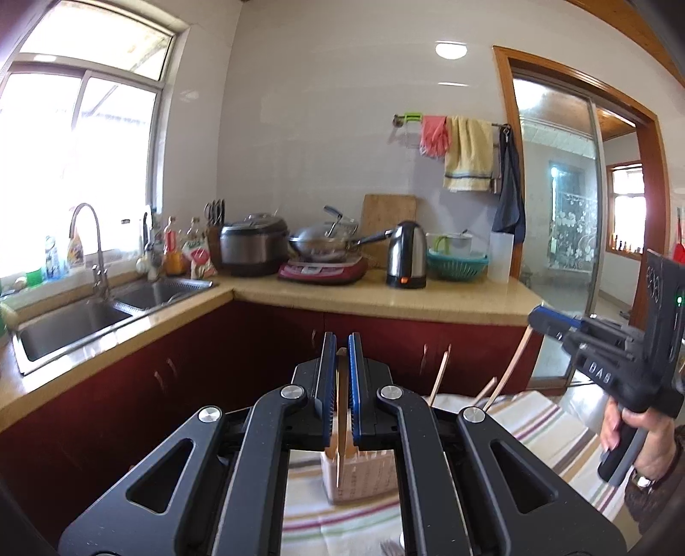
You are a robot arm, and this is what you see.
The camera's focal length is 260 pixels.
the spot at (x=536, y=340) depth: 662 mm.
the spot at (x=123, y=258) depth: 917 mm.
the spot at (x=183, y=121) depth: 1093 mm.
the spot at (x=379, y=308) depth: 752 mm.
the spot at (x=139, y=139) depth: 944 mm.
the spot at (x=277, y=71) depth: 1213 mm.
